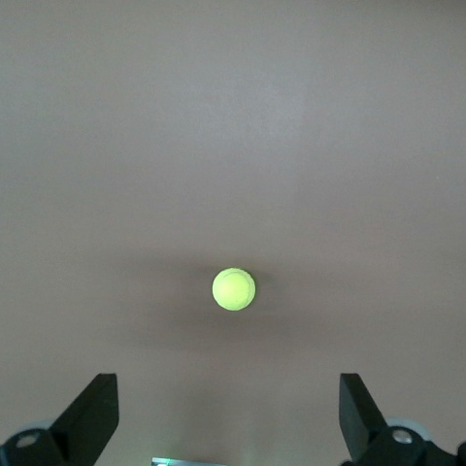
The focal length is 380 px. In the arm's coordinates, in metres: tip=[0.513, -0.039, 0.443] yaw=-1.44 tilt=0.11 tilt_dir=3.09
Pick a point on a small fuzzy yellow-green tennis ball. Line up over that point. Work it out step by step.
Small fuzzy yellow-green tennis ball: pixel (234, 283)
Spot straight below the gripper: (252, 221)
Offset right in the image: about -0.027 m
Offset up in the image: about -0.084 m
Image right, in the arm's axes = (cos(yaw), sin(yaw)) = (cos(-1.44), sin(-1.44)) = (0.130, -0.991)
Image up, in the arm's axes = (-sin(yaw), cos(yaw)) = (0.991, 0.130)
Move = offset right * image right + offset up * image up = -0.027 * (0.130, -0.991) + (-0.084) * (0.991, 0.130) = (-0.087, 0.016) m
Goal = tip + move = (0.513, -0.039) + (-0.087, 0.016) = (0.426, -0.023) m
Length of the move = sqrt((-0.087)^2 + 0.016^2) = 0.088 m
Lined up before moving (within 0.02 m)? 0.088 >= 0.02, so no
